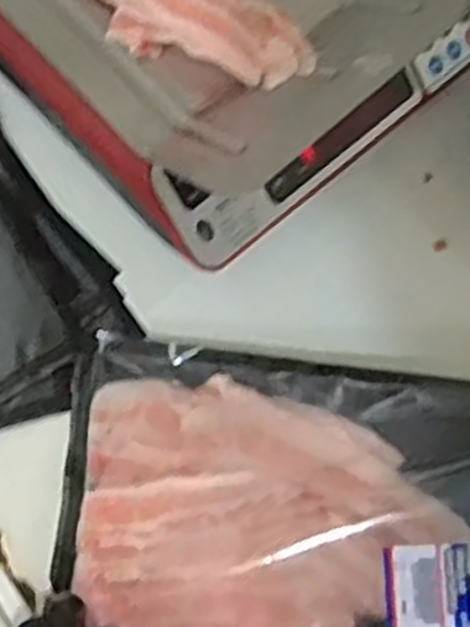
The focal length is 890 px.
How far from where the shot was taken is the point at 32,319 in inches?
22.15

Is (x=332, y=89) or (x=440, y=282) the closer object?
(x=332, y=89)

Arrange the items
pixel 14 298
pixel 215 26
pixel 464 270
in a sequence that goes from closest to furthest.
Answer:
pixel 215 26
pixel 14 298
pixel 464 270

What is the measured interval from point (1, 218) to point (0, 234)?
12mm

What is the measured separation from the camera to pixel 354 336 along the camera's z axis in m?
0.62

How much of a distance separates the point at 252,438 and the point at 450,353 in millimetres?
165

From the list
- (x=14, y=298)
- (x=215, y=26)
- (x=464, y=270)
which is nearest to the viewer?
(x=215, y=26)

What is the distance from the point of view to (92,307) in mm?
573

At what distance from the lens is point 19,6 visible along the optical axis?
0.53 metres

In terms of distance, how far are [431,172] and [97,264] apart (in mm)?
240

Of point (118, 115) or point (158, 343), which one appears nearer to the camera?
point (118, 115)

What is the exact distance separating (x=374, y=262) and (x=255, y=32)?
0.634 feet

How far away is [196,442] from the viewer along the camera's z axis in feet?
1.78

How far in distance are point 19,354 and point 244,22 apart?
24.6 centimetres

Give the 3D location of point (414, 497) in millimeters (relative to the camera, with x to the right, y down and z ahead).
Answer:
(104, 107, 550)

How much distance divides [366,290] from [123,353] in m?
0.18

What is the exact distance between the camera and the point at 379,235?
632 millimetres

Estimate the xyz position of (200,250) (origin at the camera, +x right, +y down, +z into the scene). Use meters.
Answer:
(-0.022, -0.040, 0.551)

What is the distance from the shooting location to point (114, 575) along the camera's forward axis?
0.50m

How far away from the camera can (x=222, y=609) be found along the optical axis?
1.667 ft

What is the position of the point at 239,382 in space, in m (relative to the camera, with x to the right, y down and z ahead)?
(0.001, 0.042, 0.559)

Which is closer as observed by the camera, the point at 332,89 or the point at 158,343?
the point at 332,89

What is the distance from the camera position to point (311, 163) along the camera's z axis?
0.59 meters
